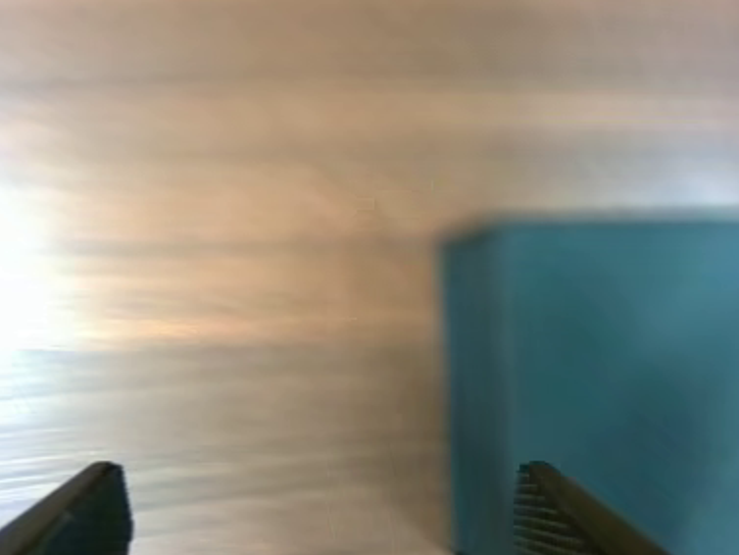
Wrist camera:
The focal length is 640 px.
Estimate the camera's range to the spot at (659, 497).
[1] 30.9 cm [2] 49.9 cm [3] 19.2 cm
[1] 30.9 cm
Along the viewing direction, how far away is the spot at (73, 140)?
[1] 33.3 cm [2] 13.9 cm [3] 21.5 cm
[1] 33.3 cm
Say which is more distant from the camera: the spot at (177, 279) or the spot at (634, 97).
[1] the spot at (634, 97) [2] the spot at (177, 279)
[1] the spot at (634, 97)
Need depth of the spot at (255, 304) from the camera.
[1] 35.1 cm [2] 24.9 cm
[1] 35.1 cm
